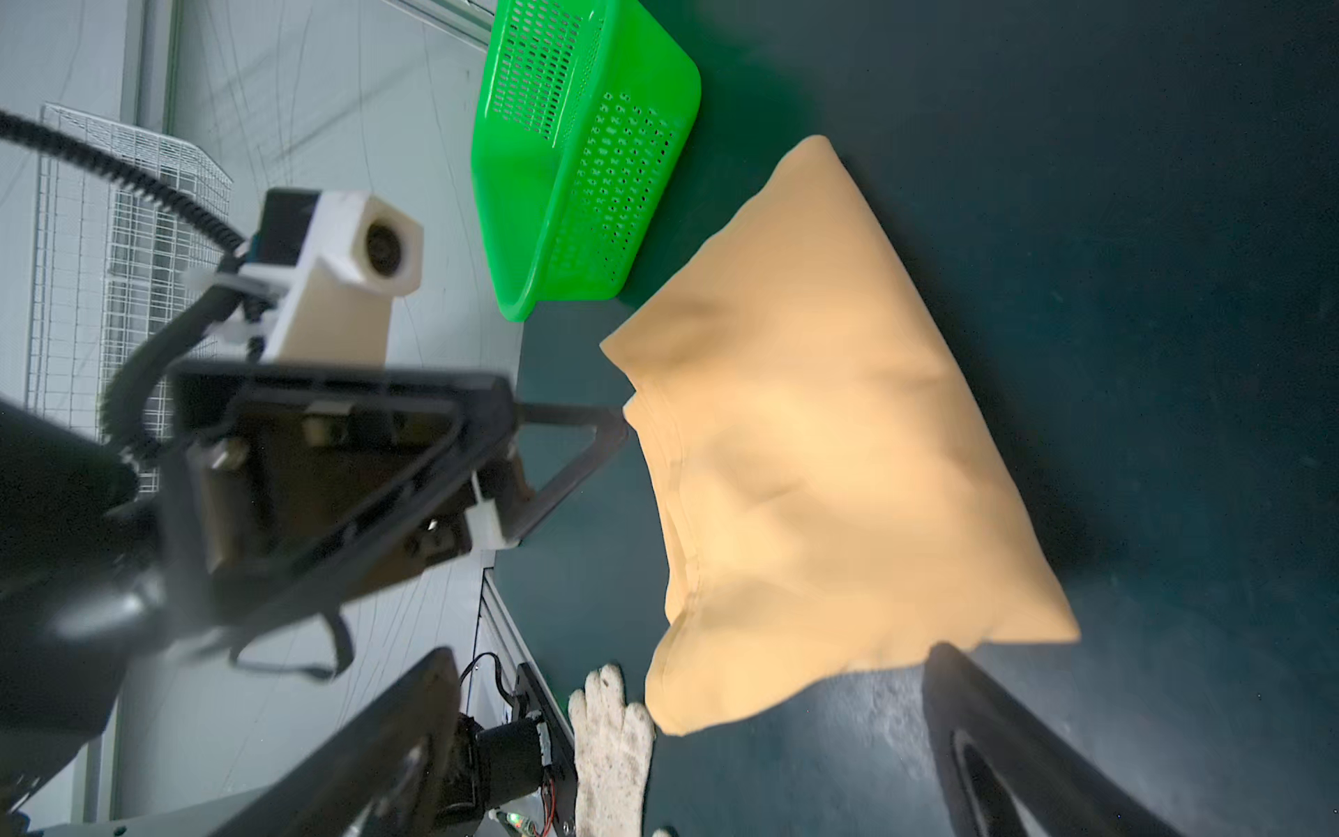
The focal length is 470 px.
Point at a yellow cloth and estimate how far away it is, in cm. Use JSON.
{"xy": [853, 547], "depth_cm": 18.7}
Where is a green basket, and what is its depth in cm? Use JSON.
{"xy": [593, 85], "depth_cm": 28.9}
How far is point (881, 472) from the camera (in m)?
0.19
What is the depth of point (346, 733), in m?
0.07
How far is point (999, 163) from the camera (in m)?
0.19
